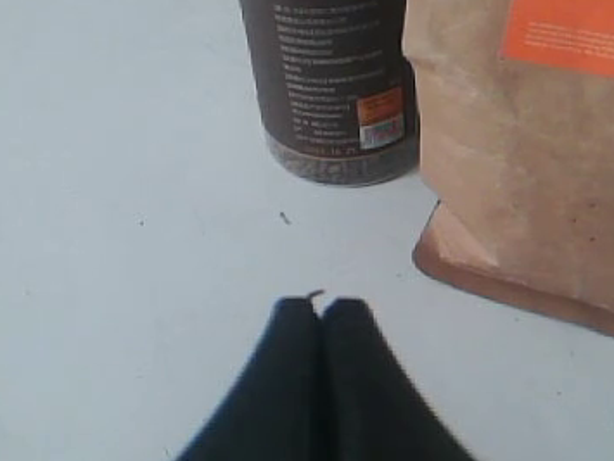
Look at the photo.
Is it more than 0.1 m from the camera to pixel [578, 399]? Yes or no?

Yes.

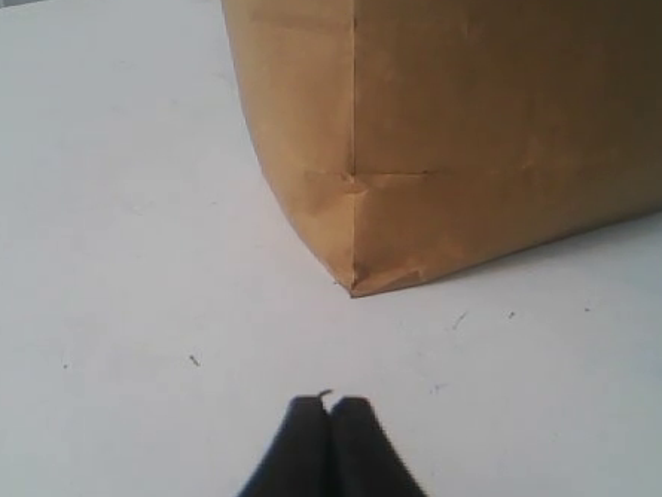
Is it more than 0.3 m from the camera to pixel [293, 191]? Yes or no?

Yes.

